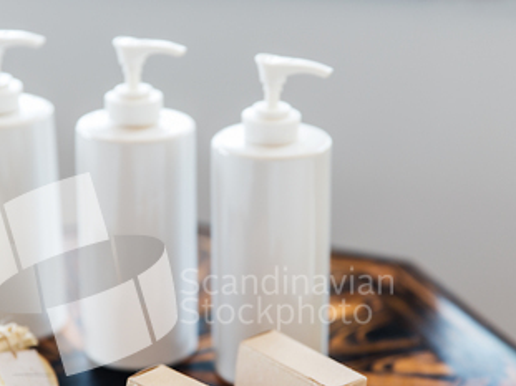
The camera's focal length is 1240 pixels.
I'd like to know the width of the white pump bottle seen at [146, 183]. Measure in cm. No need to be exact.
The true width of the white pump bottle seen at [146, 183] is 5 cm.
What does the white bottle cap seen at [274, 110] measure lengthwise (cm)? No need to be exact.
Judging from the image, the white bottle cap seen at [274, 110] is about 5 cm long.
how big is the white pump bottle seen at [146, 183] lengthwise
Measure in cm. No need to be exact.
The longest side of the white pump bottle seen at [146, 183] is approximately 18 cm.
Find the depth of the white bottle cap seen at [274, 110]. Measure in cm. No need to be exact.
The white bottle cap seen at [274, 110] appears at a camera distance of 66 cm.
